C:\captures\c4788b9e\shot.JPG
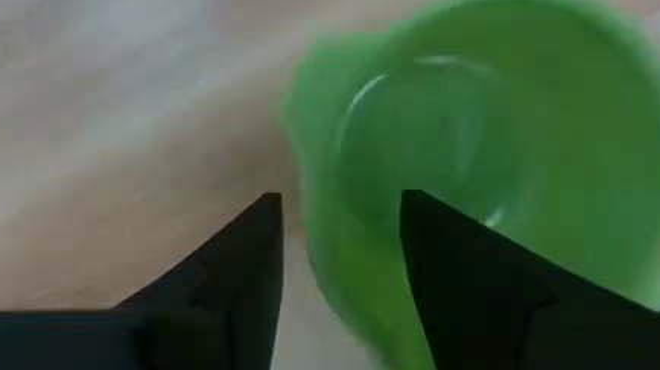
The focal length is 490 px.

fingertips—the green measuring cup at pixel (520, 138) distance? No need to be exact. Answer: 0.05 m.
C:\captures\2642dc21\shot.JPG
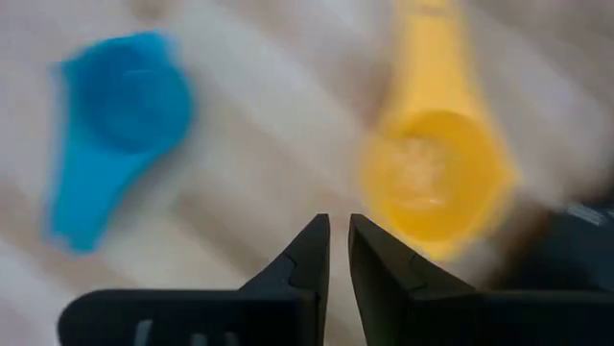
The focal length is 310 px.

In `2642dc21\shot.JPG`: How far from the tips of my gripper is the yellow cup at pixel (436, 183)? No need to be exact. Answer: 0.13 m.
